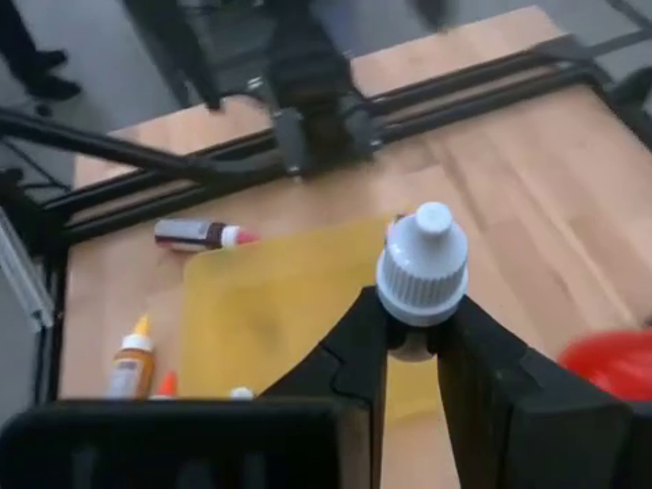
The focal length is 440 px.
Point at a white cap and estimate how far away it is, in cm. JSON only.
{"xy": [421, 258], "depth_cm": 7.9}
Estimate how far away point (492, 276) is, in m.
0.465
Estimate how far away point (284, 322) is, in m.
0.459
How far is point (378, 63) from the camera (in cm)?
67.7
